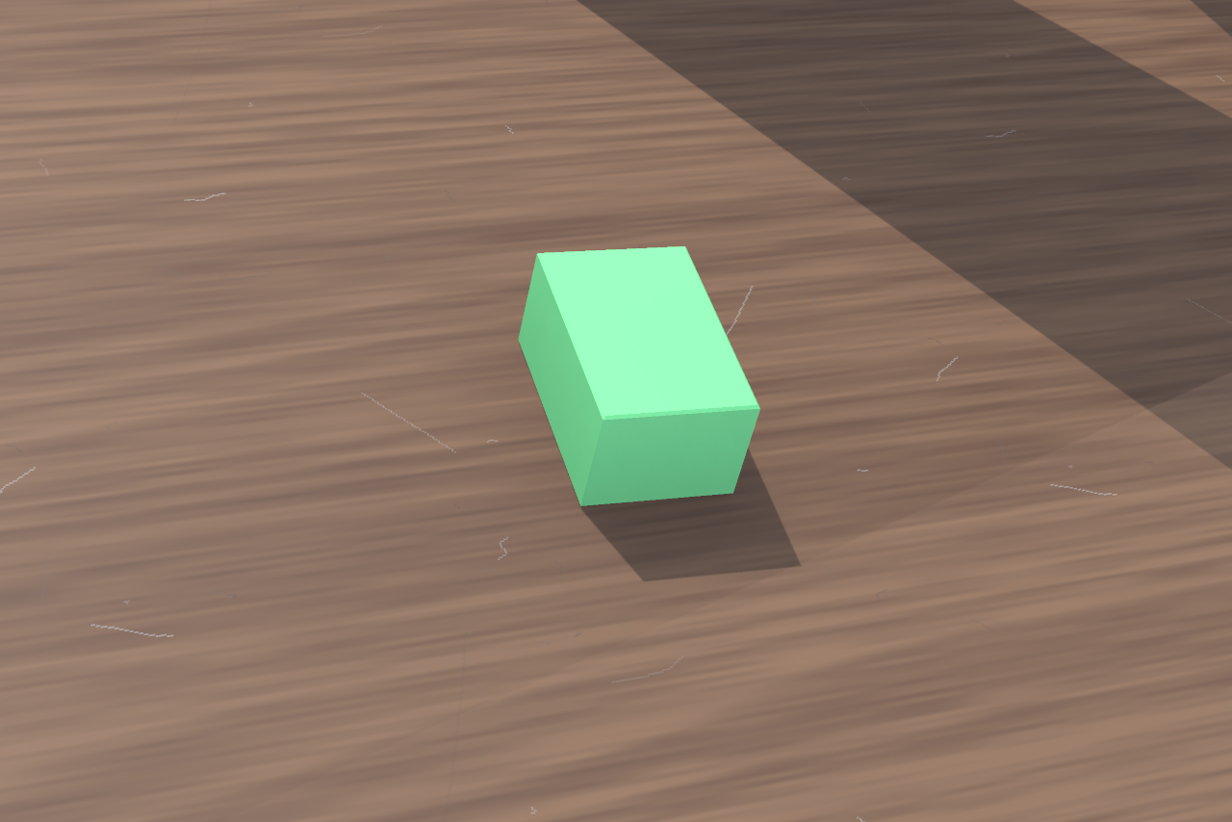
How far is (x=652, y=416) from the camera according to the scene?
1.370ft

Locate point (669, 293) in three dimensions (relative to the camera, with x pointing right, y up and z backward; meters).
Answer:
(0.010, 0.022, -0.442)

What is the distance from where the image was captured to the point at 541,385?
447 millimetres

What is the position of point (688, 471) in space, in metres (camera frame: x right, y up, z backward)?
(0.013, -0.011, -0.431)

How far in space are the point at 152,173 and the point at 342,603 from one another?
0.12 meters

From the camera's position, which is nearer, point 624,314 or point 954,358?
point 624,314

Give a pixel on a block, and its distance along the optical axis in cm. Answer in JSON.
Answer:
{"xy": [636, 375], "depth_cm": 42.4}

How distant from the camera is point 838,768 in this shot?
39.7 centimetres

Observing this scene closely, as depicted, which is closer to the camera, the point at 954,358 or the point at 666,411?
the point at 666,411

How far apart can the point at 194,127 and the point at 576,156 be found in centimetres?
8.1

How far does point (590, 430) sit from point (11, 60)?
0.16 m

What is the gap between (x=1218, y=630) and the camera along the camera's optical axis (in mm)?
439

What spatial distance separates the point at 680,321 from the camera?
43.7 cm

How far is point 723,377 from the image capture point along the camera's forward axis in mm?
428

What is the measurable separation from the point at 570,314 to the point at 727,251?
69mm

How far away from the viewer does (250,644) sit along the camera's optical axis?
15.45 inches

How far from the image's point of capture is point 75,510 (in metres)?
0.41

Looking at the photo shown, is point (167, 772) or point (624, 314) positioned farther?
point (624, 314)
